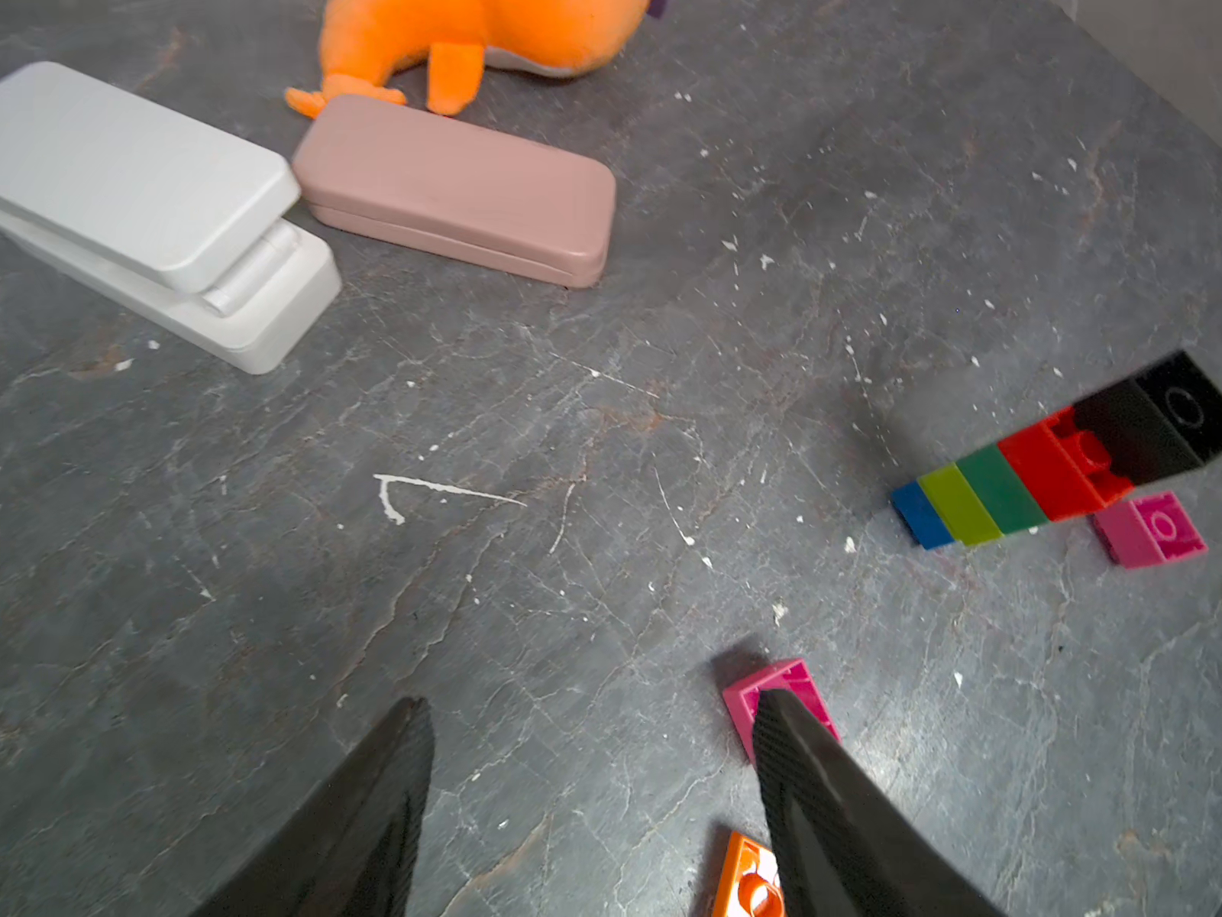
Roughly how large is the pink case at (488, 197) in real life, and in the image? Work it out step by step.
Physical span ≈ 15.9 cm
Opposite edges: (299, 148), (610, 229)
Apparent span = sqrt((610 - 299)^2 + (229 - 148)^2) = 321 px
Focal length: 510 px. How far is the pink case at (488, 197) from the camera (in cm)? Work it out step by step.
Distance from the camera = focal length * physical span / apparent span = 510 * 15.9 / 321 = 25.3 cm
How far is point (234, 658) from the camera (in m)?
0.20
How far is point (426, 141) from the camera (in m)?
0.27
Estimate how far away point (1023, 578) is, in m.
0.26
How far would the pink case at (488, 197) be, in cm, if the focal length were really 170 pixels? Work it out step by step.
Distance from the camera = focal length * physical span / apparent span = 170 * 15.9 / 321 = 8.4 cm
